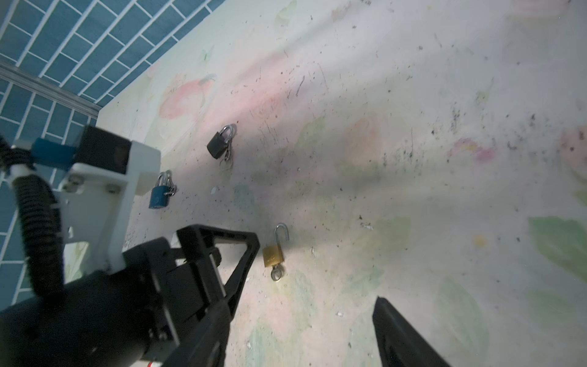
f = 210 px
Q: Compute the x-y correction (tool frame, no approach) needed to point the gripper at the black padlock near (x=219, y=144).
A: That's 117 millimetres to the left and 7 millimetres up.
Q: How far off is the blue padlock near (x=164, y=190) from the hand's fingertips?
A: About 356 millimetres straight-line.
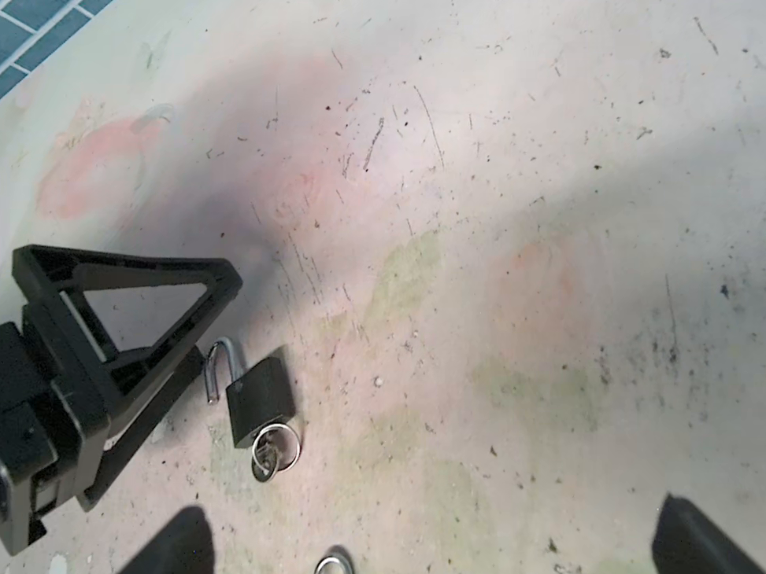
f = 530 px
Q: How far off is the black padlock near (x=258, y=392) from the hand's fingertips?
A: About 174 millimetres straight-line.
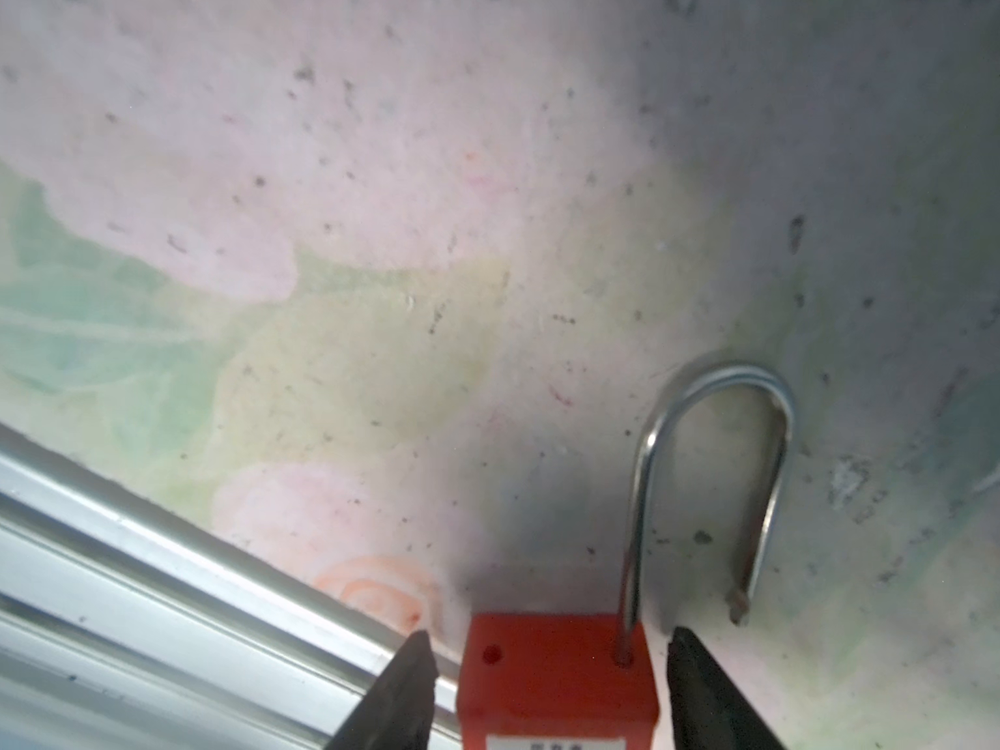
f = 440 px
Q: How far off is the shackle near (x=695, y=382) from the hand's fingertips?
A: About 62 millimetres straight-line.
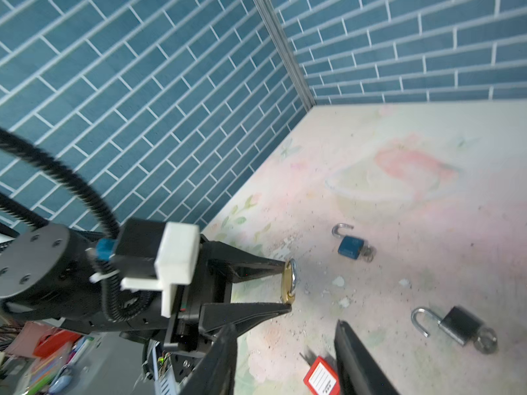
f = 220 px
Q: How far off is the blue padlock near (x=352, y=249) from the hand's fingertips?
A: About 326 millimetres straight-line.
